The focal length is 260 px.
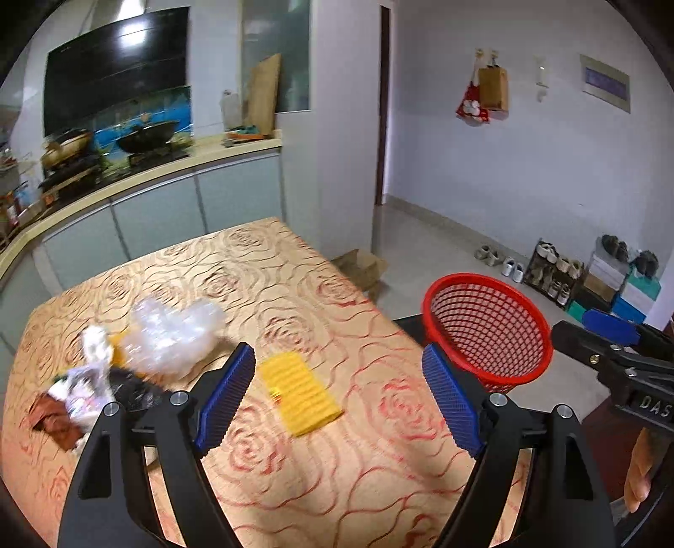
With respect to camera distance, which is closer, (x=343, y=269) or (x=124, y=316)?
(x=124, y=316)

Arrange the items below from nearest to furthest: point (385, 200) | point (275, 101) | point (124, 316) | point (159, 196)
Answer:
point (124, 316)
point (159, 196)
point (275, 101)
point (385, 200)

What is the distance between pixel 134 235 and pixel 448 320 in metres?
1.05

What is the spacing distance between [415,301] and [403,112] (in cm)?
167.1

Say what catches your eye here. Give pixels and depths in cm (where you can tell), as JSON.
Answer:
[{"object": "black scrap", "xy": [131, 390], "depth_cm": 15.8}, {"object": "yellow ribbed wrapper", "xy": [300, 394], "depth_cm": 20.1}, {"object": "clear crumpled plastic bag", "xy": [173, 335]}, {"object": "brown scrap", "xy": [53, 420]}, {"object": "rose-patterned orange cloth", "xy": [295, 278], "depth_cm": 35.7}, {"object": "red mesh basket", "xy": [489, 329]}]

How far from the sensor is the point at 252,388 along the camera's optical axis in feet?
0.72

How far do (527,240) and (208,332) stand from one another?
2.01m

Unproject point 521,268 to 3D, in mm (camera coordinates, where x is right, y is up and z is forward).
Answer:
(1269, 79, 1459)

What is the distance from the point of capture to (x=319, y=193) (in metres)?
0.94

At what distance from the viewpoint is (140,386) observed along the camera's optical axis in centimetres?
16.8

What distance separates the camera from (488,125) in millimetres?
1378

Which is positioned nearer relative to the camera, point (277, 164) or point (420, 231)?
point (277, 164)

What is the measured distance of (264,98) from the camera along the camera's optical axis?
2.933ft

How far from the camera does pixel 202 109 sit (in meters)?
1.08

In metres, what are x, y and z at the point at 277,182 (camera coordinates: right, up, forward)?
(-0.264, 0.435, 1.081)

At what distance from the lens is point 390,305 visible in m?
1.30

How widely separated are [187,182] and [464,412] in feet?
3.47

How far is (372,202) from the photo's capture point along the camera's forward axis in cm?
114.0
